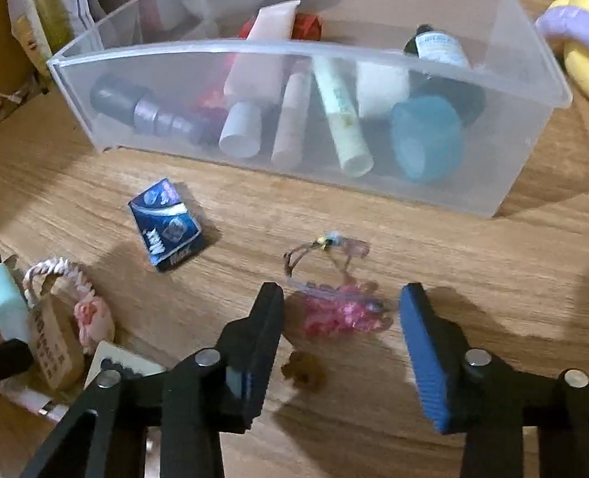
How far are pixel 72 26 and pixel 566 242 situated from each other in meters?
0.461

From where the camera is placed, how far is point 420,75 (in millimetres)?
92

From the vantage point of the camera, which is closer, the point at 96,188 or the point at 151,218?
the point at 151,218

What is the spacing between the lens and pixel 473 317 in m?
0.117

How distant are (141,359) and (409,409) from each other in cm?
9.5

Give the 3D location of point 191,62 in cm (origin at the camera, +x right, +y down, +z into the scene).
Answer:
(-4.4, -7.0, 12.0)

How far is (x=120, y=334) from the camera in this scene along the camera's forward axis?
0.135 m

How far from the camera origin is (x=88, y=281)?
152mm

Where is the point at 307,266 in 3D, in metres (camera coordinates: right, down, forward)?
(0.005, 0.011, 0.141)

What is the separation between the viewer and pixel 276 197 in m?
0.164

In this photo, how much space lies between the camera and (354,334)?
0.402 ft

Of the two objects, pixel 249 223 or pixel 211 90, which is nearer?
pixel 211 90

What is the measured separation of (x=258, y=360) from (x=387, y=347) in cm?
5.6

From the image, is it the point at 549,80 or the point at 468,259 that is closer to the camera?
the point at 549,80

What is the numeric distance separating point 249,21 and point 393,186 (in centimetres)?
18.4

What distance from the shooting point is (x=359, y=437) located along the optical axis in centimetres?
10.2

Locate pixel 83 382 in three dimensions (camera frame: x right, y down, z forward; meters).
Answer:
(-0.095, 0.064, 0.121)

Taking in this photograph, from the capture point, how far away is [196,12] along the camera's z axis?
24.1 cm

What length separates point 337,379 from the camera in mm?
114

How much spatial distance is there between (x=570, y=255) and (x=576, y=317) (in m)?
0.032

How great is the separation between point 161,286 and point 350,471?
10.8 centimetres

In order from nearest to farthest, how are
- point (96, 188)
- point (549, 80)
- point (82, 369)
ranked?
point (549, 80)
point (82, 369)
point (96, 188)

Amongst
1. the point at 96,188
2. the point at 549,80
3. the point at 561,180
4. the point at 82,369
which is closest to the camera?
the point at 549,80
